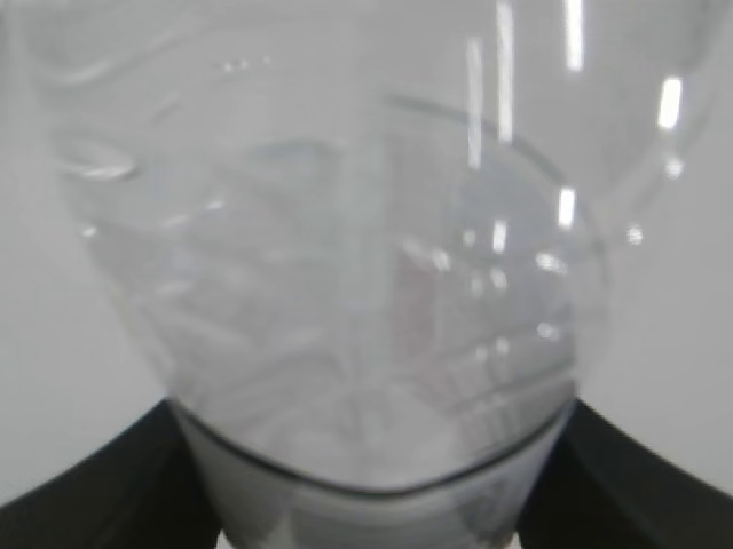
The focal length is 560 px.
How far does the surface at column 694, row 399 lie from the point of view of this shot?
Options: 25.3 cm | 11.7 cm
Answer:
25.3 cm
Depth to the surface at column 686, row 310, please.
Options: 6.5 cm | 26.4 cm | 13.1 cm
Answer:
26.4 cm
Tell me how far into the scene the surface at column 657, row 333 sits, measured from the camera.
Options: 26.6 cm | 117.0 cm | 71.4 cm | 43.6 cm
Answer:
26.6 cm
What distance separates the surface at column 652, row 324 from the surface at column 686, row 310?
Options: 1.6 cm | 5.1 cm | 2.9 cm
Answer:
1.6 cm
